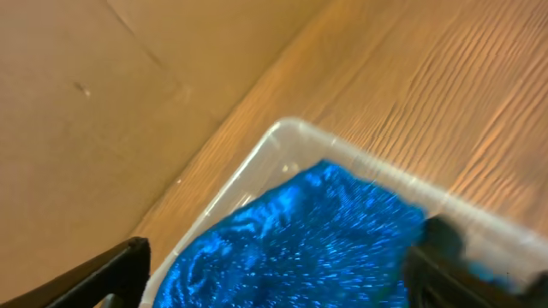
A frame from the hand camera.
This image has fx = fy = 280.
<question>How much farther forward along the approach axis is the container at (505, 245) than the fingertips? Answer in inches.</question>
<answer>Around 6.1 in</answer>
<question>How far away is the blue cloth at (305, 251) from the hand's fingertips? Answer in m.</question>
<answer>Around 0.131 m</answer>
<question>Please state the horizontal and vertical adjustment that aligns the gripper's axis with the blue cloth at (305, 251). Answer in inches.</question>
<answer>Right: 1.0 in / down: 3.6 in</answer>
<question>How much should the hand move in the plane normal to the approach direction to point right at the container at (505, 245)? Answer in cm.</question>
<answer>Right: 25.0 cm / down: 14.6 cm</answer>
